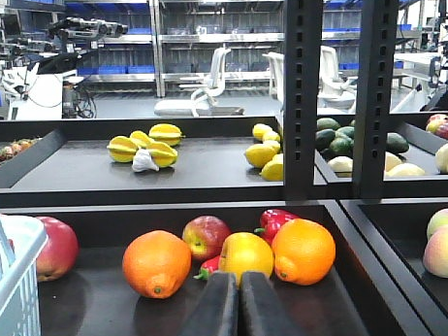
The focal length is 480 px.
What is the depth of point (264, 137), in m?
1.433
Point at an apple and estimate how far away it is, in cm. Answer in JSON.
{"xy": [56, 260], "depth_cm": 70.3}
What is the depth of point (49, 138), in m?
1.456
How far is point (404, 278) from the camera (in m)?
0.594
